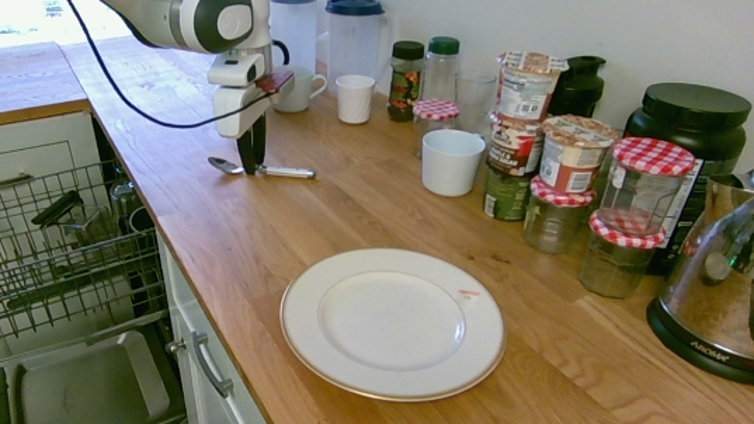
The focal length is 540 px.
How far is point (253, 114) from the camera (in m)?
0.883
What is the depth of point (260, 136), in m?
0.969
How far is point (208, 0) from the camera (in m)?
0.717
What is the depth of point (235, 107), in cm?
81.5
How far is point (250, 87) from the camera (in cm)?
83.4
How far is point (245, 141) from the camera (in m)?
0.900
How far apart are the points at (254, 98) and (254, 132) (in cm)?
9.5
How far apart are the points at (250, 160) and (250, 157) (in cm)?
0.6
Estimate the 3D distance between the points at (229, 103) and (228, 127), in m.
0.037
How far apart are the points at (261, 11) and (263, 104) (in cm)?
16.0
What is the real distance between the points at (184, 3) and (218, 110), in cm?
16.0
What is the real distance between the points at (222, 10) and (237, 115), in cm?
15.5
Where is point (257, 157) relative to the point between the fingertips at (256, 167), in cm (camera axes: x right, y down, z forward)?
0.1, -2.0, 1.9
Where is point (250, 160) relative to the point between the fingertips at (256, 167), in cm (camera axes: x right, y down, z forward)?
-0.5, -0.7, -5.0
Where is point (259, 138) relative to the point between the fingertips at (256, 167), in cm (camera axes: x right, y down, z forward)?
0.5, -5.3, -0.4
